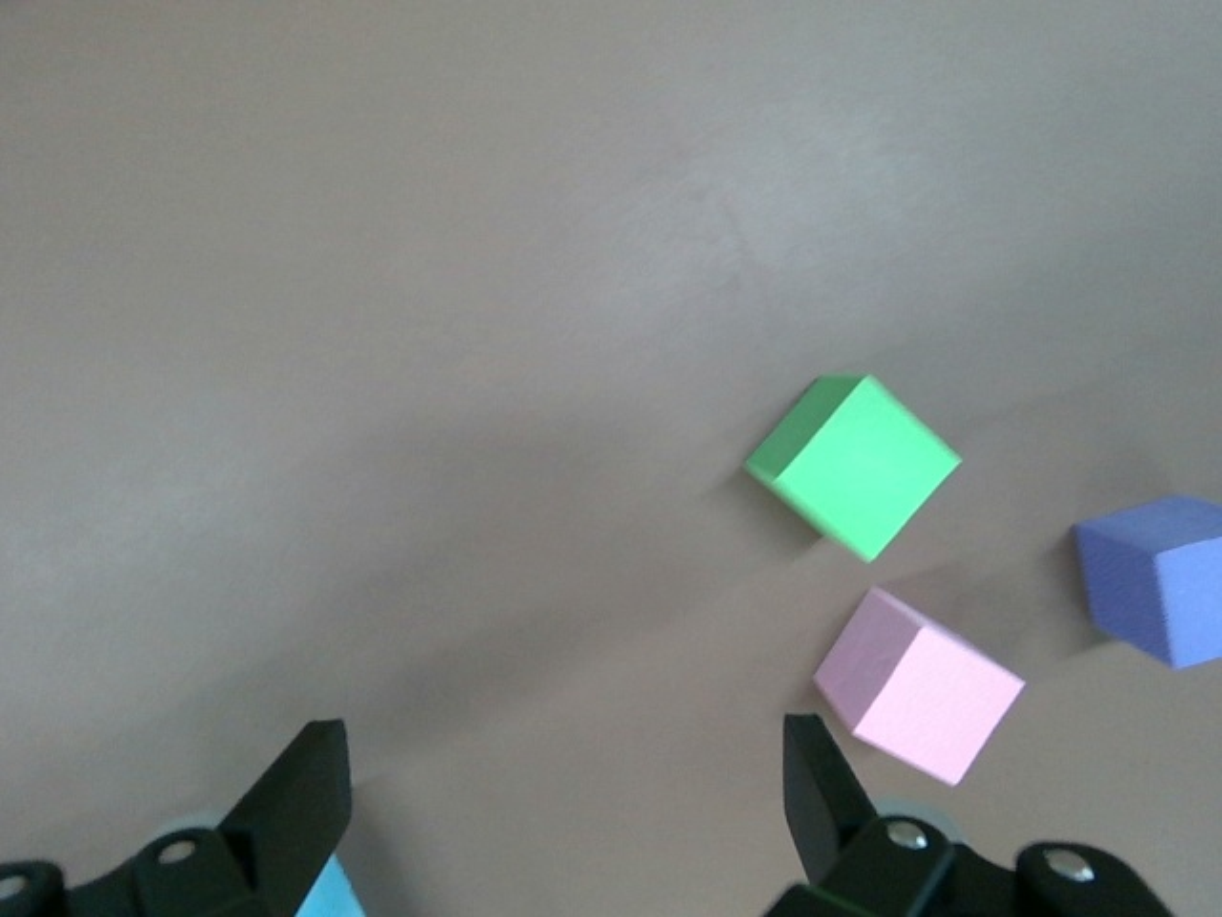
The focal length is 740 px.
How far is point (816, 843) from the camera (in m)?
0.12
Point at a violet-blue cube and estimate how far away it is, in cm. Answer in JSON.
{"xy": [1156, 579], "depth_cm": 34.5}
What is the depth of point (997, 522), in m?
0.40
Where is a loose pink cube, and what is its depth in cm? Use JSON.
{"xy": [921, 684], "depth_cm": 34.3}
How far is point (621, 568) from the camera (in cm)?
39.4
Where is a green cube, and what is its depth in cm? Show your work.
Location: (854, 465)
Edges: (791, 408), (913, 515)
Apparent size = √((913 - 791)² + (515 - 408)²) = 162 px
Physical size ≈ 7.8 cm
Depth = focal length · physical size / apparent size = 740 · 7.8 / 162 = 35.6 cm
